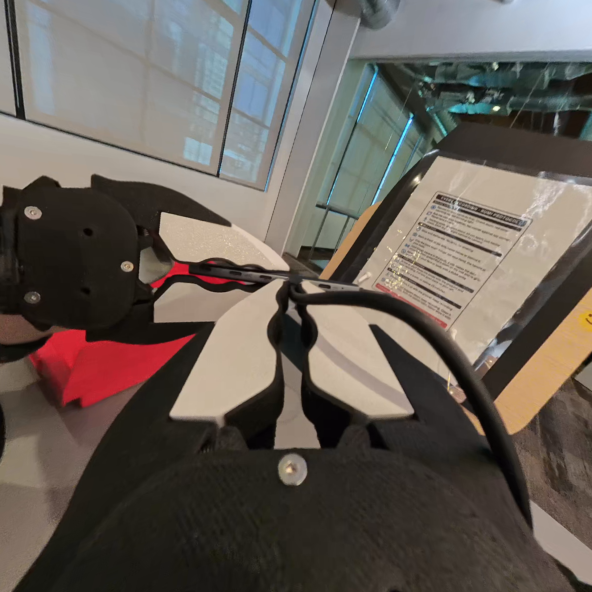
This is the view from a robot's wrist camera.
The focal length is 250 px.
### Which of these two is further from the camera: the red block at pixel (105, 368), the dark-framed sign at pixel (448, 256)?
the dark-framed sign

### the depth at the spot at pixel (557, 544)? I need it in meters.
approximately 0.350 meters

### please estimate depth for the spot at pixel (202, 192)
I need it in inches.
approximately 112.0 inches

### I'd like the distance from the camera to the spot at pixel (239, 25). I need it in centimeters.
approximately 234.6 centimeters

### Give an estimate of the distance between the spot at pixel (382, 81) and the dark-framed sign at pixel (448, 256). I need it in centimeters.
approximately 488.0 centimeters

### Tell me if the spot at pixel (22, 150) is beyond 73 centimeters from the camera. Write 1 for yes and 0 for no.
1

